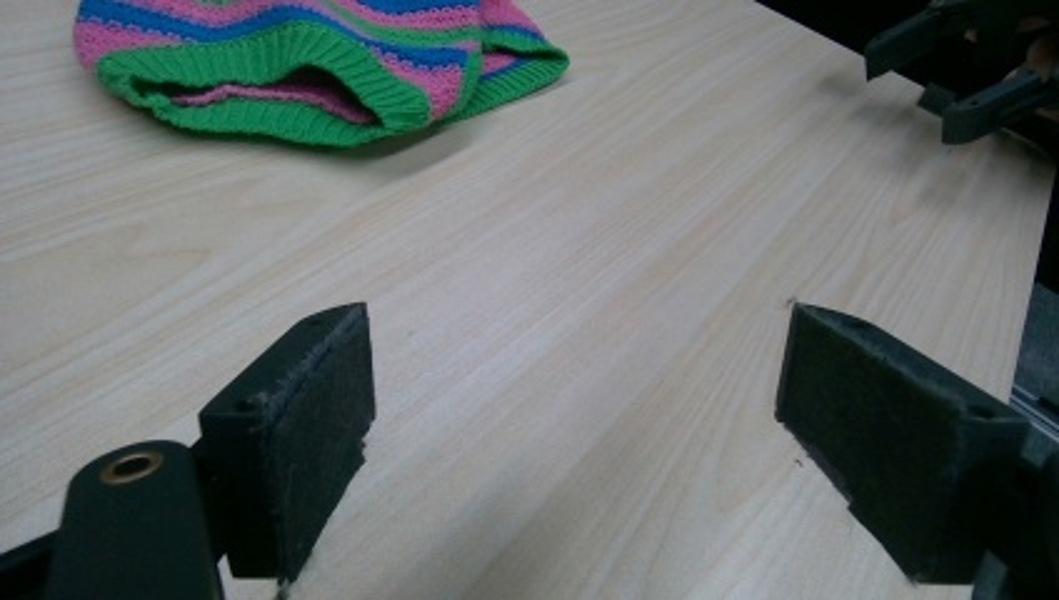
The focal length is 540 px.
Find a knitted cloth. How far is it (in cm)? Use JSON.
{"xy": [310, 71], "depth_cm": 22.2}
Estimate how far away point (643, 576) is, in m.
0.140
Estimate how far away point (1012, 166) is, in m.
0.343
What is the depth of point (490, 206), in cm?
21.6
